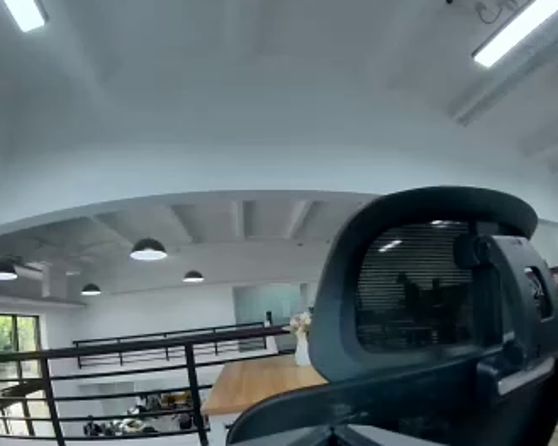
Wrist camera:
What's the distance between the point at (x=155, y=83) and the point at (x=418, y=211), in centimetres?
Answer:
291.3 cm
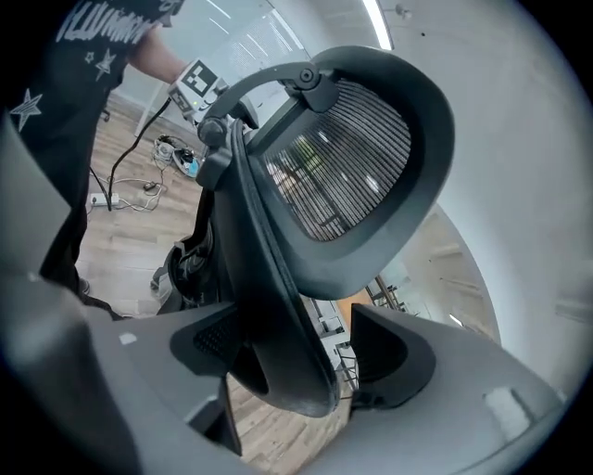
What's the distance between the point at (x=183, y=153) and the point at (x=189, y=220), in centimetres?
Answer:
86.1 cm
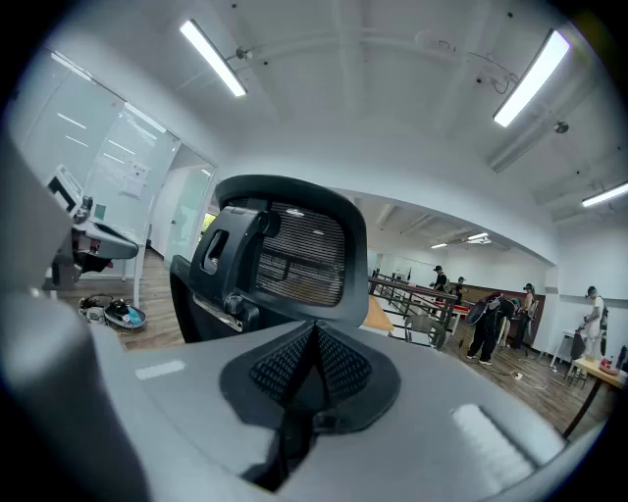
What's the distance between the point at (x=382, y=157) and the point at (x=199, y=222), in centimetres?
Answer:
354.0 cm
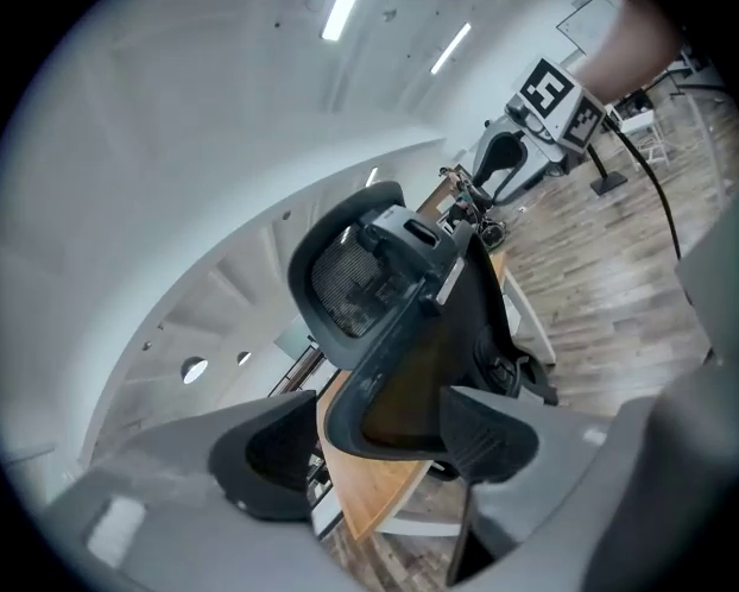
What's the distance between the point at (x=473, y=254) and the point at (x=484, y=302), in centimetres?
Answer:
12.6 cm
